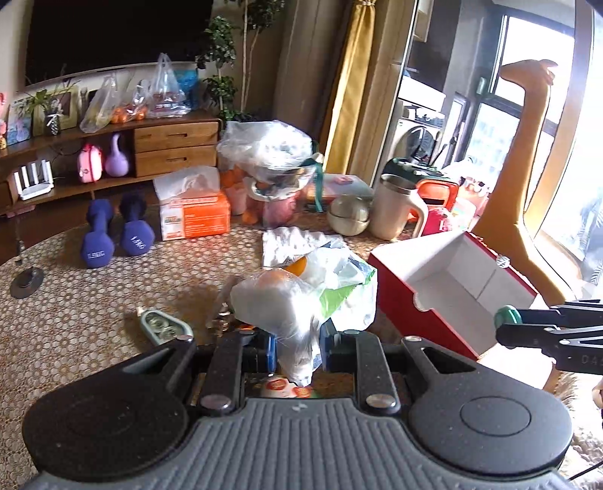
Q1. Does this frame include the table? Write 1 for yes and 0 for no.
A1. 1

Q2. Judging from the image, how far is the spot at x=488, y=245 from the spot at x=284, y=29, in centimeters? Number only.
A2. 168.9

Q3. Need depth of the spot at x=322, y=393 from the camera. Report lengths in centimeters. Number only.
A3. 31.0

